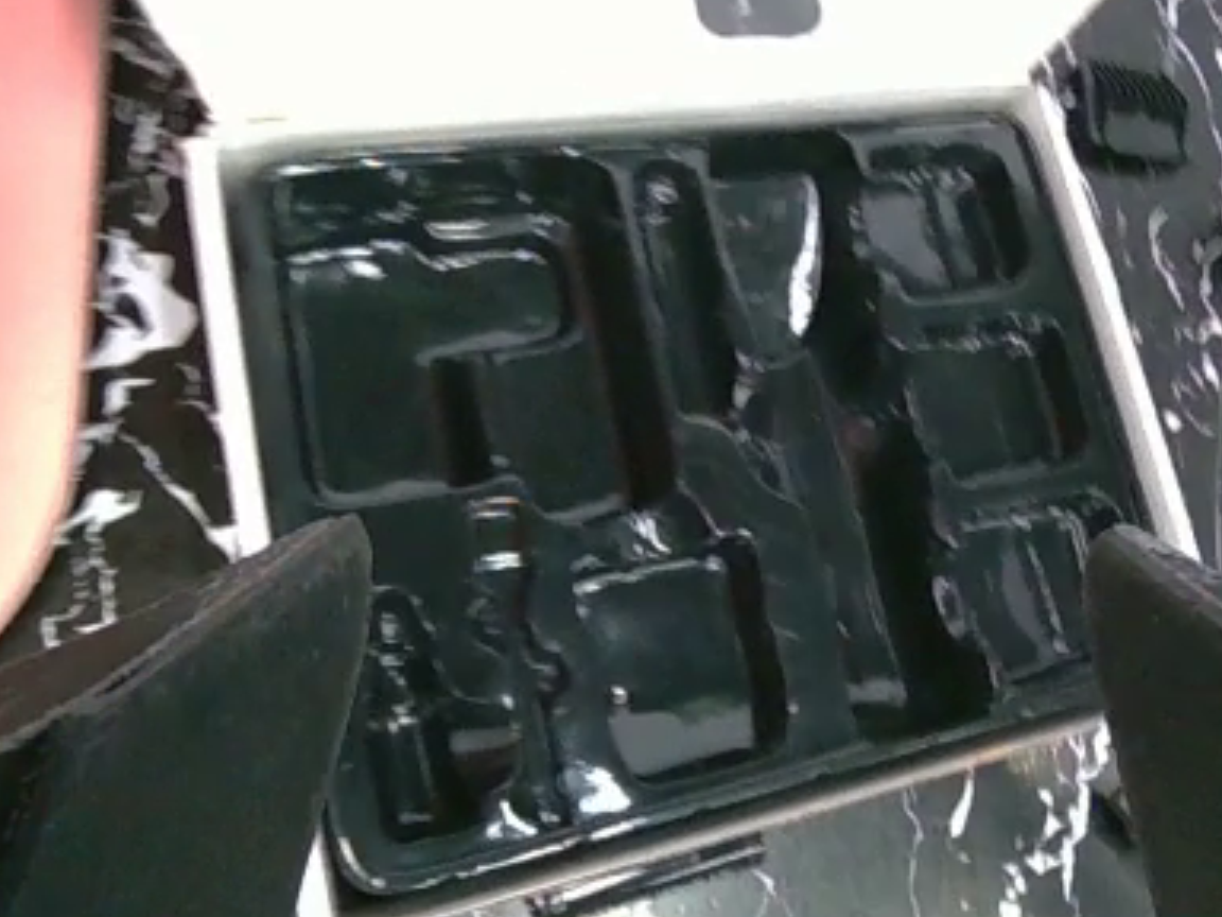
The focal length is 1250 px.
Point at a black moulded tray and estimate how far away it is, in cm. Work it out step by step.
Location: (723, 450)
Edges: (637, 135), (764, 817)
Size in the image = √((764 - 637)² + (817 - 135)²) = 694 px
Actual size ≈ 19.9 cm
Depth = focal length × actual size / size in the image = 1250 × 19.9 / 694 = 35.8 cm
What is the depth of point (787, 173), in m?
0.400
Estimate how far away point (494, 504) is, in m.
0.332
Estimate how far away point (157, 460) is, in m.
0.357
